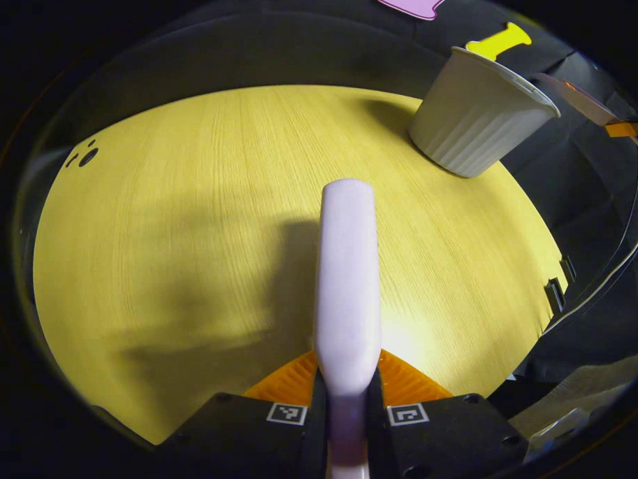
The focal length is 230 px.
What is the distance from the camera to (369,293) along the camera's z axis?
0.10 metres

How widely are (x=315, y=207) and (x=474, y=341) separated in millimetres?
242

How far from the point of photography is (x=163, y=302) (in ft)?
0.49

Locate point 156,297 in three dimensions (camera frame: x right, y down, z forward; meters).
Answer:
(-0.142, 0.053, 0.149)

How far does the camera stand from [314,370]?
0.317 ft

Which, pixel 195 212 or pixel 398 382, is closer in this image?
pixel 398 382

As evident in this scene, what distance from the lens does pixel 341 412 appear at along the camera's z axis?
0.254 ft

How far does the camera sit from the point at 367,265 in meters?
0.11

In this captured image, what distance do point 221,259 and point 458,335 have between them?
9.66 inches

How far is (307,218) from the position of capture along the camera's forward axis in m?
0.20

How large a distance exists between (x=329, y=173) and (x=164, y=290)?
8.24 inches

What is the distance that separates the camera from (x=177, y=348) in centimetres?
13.6

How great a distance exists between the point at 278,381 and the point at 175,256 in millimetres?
145

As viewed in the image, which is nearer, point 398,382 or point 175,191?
point 398,382

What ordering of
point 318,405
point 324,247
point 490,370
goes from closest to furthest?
point 318,405, point 324,247, point 490,370

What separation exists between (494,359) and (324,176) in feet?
1.07

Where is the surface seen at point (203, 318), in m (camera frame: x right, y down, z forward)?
(-0.095, 0.069, 0.151)

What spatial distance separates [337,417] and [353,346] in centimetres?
4.8

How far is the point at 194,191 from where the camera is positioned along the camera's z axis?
189 millimetres

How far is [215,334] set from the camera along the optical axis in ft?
0.49

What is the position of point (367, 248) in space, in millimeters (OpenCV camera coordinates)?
(25, 5, 111)

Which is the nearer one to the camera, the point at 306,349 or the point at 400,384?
the point at 400,384

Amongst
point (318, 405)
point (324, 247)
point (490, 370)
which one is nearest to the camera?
point (318, 405)
